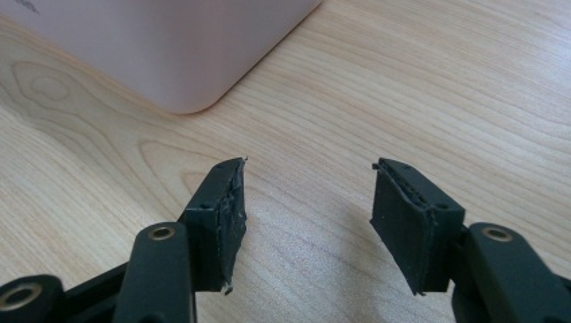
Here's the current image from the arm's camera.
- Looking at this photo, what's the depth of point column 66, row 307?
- 5.5 centimeters
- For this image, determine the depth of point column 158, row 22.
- 10.1 centimeters
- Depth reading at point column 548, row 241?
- 11.6 centimeters
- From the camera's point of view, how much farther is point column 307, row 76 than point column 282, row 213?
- 4.1 centimeters
